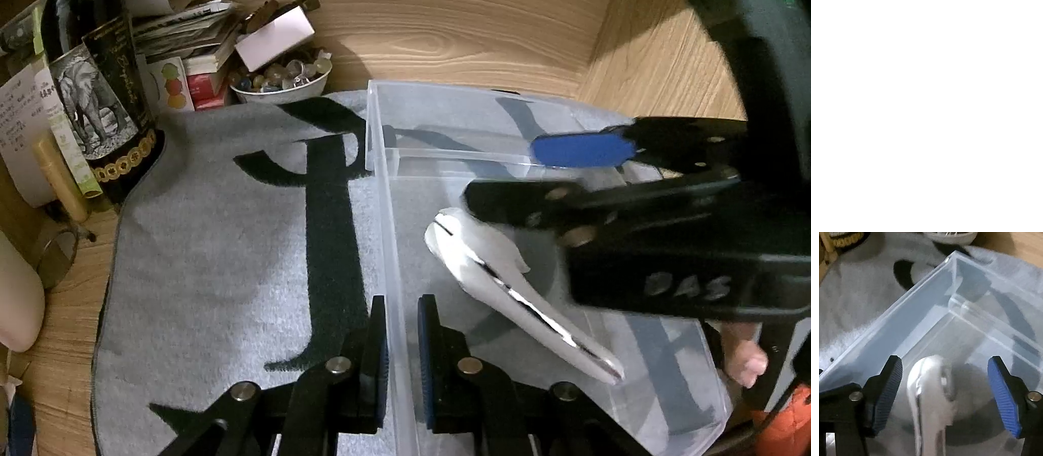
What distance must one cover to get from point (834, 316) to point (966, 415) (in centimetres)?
20.9

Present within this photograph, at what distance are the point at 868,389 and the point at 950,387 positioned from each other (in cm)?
10.3

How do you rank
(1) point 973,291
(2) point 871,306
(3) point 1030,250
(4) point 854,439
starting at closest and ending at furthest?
(4) point 854,439
(1) point 973,291
(2) point 871,306
(3) point 1030,250

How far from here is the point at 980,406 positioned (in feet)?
0.565

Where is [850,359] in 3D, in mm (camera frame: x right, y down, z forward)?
(-61, 13, 133)

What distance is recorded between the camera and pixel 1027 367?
184 millimetres

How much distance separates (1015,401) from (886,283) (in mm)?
229

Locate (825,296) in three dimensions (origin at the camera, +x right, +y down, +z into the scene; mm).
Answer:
(-167, -67, 251)

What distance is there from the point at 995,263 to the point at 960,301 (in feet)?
0.332

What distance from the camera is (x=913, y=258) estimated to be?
0.865 ft

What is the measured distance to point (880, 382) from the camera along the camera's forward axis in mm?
95

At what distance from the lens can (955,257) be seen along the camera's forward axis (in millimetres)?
161

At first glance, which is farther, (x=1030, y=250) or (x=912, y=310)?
(x=1030, y=250)

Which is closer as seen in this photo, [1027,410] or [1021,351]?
[1027,410]

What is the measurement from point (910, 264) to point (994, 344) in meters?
0.170

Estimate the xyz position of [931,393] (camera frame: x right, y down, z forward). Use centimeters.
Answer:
(0.1, 4.5, 16.3)

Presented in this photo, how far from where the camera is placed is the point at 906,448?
159 millimetres

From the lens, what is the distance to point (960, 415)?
170mm

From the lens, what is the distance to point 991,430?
161mm

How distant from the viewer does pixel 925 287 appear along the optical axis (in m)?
0.157

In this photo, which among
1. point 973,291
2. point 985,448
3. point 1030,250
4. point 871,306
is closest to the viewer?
point 985,448

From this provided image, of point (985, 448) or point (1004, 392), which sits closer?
point (1004, 392)

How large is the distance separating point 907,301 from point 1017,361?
134 mm
